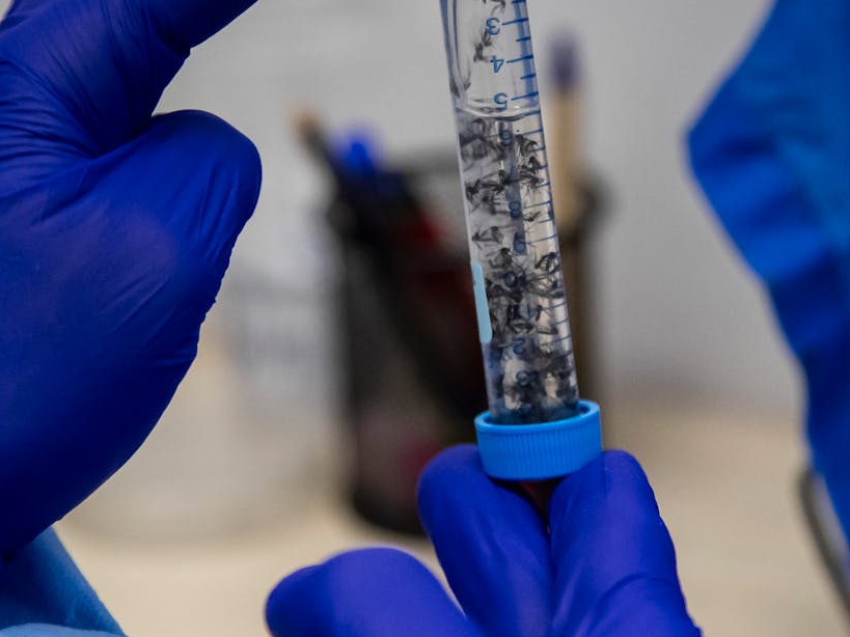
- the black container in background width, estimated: 79 millimeters
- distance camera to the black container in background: 494 millimeters
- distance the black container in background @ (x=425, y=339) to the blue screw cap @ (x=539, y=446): 179 millimeters
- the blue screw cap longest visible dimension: 22 millimeters
